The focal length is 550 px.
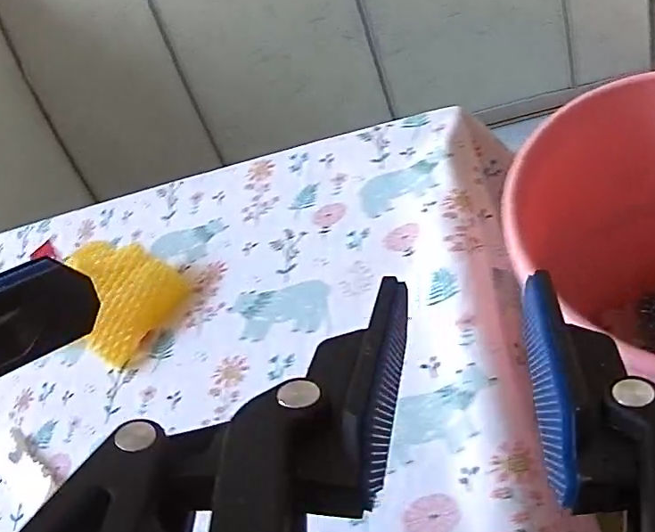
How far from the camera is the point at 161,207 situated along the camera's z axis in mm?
428

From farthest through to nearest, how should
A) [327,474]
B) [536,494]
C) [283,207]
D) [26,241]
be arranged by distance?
[26,241] → [283,207] → [536,494] → [327,474]

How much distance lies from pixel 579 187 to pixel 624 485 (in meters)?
0.28

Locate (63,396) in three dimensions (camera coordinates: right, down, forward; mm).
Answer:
(-180, 93, 333)

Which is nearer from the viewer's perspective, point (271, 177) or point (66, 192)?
point (271, 177)

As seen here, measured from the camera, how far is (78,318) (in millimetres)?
131

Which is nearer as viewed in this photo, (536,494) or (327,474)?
(327,474)

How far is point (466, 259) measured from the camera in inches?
11.17

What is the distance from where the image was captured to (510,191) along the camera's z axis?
25.6 centimetres

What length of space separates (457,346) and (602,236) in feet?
0.54

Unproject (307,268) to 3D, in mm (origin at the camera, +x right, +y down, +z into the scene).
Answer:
(-13, 2, 337)

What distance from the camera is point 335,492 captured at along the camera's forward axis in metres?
0.07

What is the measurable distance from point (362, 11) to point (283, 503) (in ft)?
3.37

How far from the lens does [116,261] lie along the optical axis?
1.155 ft

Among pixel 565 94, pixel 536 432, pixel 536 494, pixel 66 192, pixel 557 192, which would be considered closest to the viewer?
pixel 536 494

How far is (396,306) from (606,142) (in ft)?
0.84

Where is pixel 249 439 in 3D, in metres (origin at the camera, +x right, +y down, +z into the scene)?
(-0.012, 0.026, 0.078)

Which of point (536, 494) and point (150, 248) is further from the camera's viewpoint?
point (150, 248)

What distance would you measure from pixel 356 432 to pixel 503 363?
0.562ft

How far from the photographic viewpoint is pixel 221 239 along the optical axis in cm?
38.4

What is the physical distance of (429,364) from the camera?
0.26 metres

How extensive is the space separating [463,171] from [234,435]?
291 millimetres

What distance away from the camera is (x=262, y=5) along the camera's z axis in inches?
37.69
